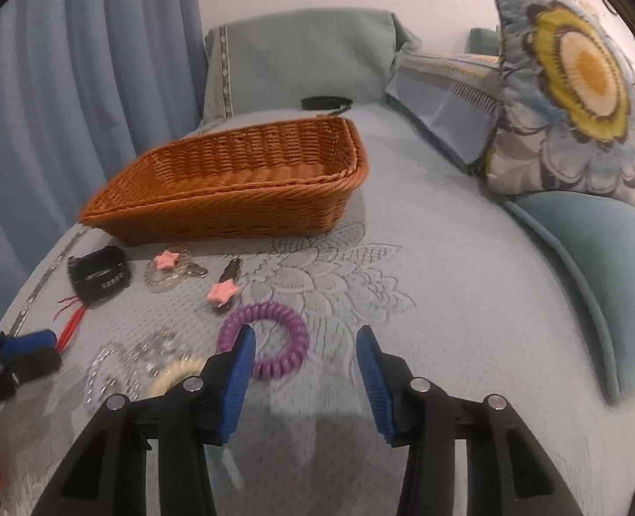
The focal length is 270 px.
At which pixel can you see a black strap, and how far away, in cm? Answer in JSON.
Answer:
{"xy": [326, 103], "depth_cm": 82.4}

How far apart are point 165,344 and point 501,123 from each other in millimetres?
405

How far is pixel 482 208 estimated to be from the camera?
275 millimetres

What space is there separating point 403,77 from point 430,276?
33.75 inches

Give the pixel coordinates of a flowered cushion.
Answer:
(571, 81)

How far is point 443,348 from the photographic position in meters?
0.14

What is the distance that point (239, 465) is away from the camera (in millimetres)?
99

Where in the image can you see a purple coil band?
(265,339)

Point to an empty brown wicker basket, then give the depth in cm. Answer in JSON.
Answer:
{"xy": [239, 190], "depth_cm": 17.5}

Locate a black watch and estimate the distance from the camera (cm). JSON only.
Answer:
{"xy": [99, 275], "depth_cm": 17.7}

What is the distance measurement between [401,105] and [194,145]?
703 mm

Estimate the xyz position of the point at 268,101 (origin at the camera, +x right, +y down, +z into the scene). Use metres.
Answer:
(-0.187, -0.615, 0.918)

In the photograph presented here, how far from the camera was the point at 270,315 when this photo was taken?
0.17 meters

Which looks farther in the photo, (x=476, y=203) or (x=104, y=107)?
(x=104, y=107)

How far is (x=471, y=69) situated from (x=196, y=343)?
0.59 metres

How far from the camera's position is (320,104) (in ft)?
2.70

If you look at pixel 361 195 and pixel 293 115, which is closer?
pixel 361 195

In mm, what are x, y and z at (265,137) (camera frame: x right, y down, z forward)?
(-65, -153, 312)

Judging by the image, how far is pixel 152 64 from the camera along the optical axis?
611 mm

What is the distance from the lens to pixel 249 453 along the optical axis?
0.343 feet

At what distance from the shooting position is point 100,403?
0.12 metres

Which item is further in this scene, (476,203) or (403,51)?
(403,51)

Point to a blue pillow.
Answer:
(593, 264)
